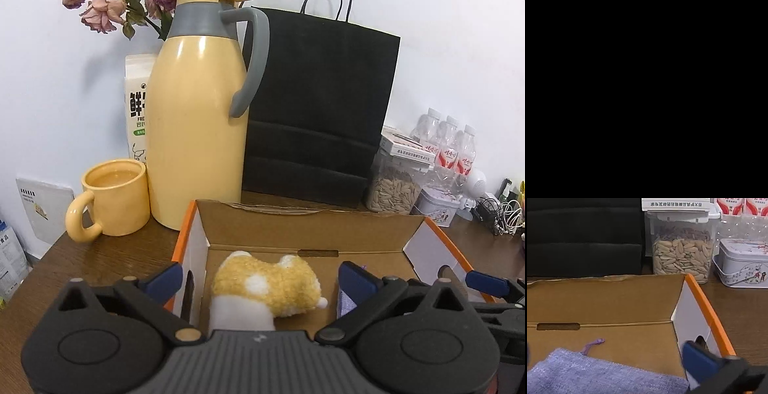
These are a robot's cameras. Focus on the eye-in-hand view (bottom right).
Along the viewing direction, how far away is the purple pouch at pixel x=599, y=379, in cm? Approximately 21.5 cm
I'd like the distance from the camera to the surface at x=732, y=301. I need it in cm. Approximately 36.0 cm
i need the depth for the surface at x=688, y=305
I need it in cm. Approximately 26.1 cm
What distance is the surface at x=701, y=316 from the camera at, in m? Approximately 0.225 m
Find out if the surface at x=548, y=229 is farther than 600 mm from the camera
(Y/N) N
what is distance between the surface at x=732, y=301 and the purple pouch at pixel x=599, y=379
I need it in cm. Approximately 23.8 cm
